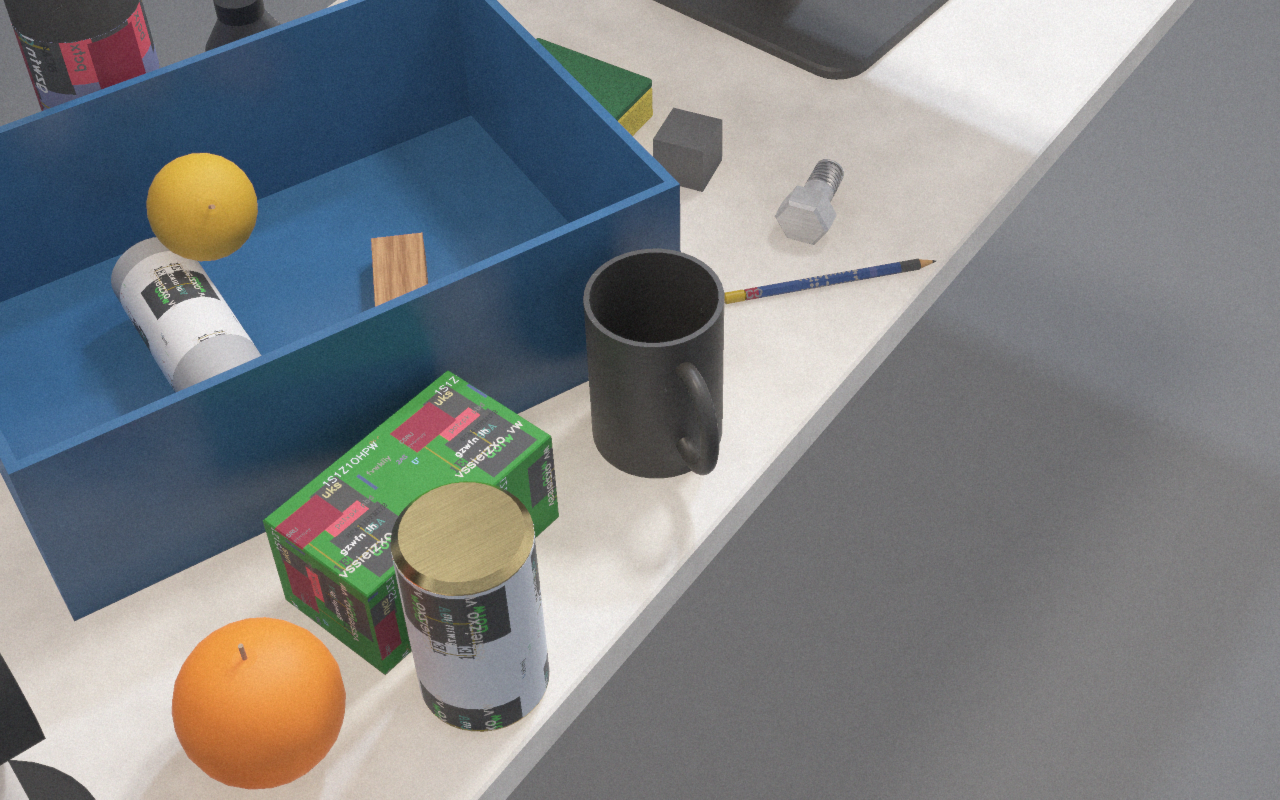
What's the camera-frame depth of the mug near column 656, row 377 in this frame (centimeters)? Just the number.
92.5

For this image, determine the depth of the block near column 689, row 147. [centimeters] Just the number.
112.5

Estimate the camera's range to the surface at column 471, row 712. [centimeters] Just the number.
86.1

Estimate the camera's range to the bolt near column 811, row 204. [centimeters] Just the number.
109.0

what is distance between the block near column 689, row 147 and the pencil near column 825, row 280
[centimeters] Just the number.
12.8

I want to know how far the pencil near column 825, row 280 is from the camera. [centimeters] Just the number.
108.1

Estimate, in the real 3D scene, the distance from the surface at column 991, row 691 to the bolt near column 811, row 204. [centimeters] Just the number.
88.5

